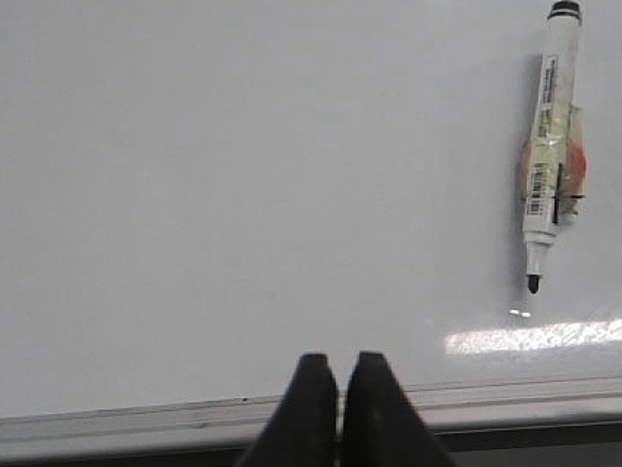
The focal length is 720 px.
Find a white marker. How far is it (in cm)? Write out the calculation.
Location: (547, 156)
Endpoints: (552, 244), (557, 4)
Size in the image = √((557 - 552)² + (244 - 4)²) = 240 px
Physical size ≈ 11.6 cm
Depth = focal length × physical size / size in the image = 720 × 11.6 / 240 = 34.8 cm
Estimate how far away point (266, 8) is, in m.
0.384
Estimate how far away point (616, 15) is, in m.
0.367
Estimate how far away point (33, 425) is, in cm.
33.2
